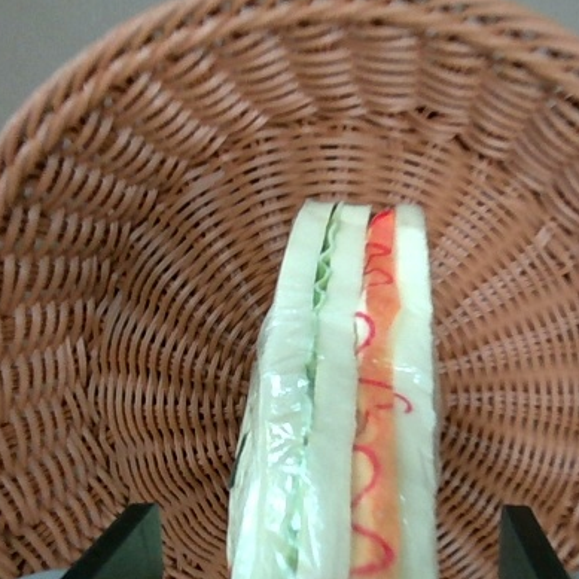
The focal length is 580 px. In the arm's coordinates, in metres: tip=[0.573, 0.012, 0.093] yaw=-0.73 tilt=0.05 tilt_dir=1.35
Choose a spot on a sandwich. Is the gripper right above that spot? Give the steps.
Sandwich: pixel (343, 454)
Spot straight below the gripper: (334, 514)
Offset right in the picture ≈ 0.004 m
Offset up in the picture ≈ 0.021 m
Picture right, in the arm's axes = (cos(yaw), sin(yaw)) = (cos(-0.73), sin(-0.73)) = (0.745, -0.667)
Picture up, in the arm's axes = (-sin(yaw), cos(yaw)) = (0.667, 0.745)
Move = offset right × picture right + offset up × picture up = 0.004 × (0.745, -0.667) + 0.021 × (0.667, 0.745) = (0.017, 0.013) m
Goal = tip + move = (0.573, 0.012) + (0.017, 0.013) = (0.590, 0.025) m
Length of the move = √(0.017² + 0.013²) = 0.021 m
Lined up (within 0.02 m)? 0.021 ≥ 0.02, so no
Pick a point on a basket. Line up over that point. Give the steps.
Basket: pixel (75, 264)
Spot straight below the gripper: (334, 514)
Offset right in the picture ≈ -0.105 m
Offset up in the picture ≈ 0.071 m
Picture right, in the arm's axes = (cos(yaw), sin(yaw)) = (cos(-0.73), sin(-0.73)) = (0.745, -0.667)
Picture up, in the arm's axes = (-sin(yaw), cos(yaw)) = (0.667, 0.745)
Move = offset right × picture right + offset up × picture up = -0.105 × (0.745, -0.667) + 0.071 × (0.667, 0.745) = (-0.031, 0.123) m
Goal = tip + move = (0.573, 0.012) + (-0.031, 0.123) = (0.542, 0.135) m
Length of the move = √((-0.031)² + 0.123²) = 0.127 m
Lined up before moving (within 0.02 m)? 0.127 ≥ 0.02, so no
